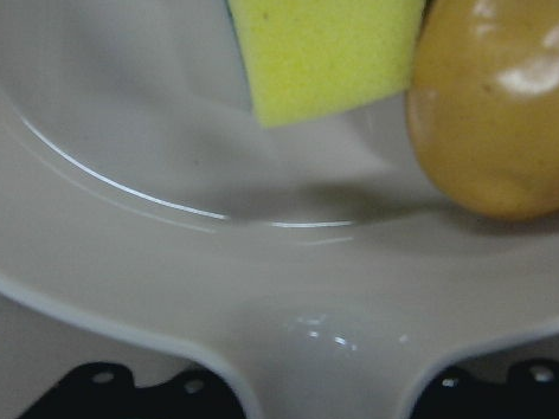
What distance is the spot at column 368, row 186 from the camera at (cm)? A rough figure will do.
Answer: 16 centimetres.
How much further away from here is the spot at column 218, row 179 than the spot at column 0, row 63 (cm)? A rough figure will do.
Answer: 2 centimetres.
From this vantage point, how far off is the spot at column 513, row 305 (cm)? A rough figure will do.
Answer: 12 centimetres.
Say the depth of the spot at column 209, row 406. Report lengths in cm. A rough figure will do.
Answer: 9 centimetres.
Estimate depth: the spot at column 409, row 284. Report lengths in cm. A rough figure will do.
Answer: 13 centimetres.
